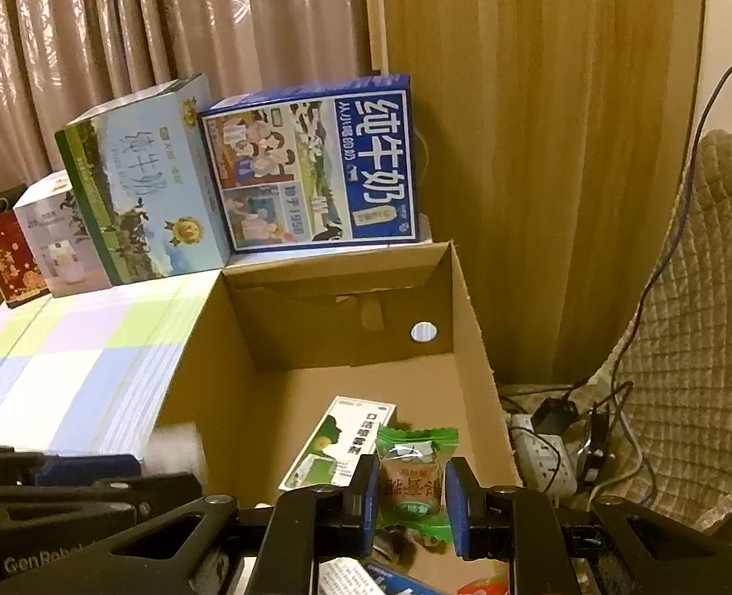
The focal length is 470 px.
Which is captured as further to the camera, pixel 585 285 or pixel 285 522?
pixel 585 285

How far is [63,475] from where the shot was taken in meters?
0.167

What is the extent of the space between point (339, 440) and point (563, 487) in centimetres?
45.7

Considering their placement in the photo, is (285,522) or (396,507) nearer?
(285,522)

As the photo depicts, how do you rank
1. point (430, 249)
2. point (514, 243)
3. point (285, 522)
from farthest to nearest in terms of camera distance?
point (514, 243)
point (430, 249)
point (285, 522)

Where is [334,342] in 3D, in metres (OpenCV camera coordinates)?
(-0.031, 0.044, 0.475)

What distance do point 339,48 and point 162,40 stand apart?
0.576 m

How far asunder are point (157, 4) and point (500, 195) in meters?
1.282

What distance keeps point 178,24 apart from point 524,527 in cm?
162.5

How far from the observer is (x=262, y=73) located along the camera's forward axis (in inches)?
53.51

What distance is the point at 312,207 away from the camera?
668 mm

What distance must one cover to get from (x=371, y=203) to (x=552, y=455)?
46.8 cm

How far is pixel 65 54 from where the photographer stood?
1276mm

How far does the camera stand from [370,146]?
0.606 metres

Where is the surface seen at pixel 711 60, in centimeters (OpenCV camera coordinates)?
(53.3, -40.5, 55.6)

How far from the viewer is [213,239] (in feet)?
2.190

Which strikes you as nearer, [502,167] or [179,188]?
[179,188]

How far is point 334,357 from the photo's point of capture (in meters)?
0.486

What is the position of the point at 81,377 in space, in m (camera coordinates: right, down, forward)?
(-0.373, 0.091, 0.542)

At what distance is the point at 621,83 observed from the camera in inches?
24.64

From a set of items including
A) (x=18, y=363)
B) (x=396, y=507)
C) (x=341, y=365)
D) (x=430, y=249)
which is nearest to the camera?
(x=396, y=507)

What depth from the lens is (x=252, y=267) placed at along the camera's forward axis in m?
0.427

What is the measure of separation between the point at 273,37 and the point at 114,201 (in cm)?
95.8
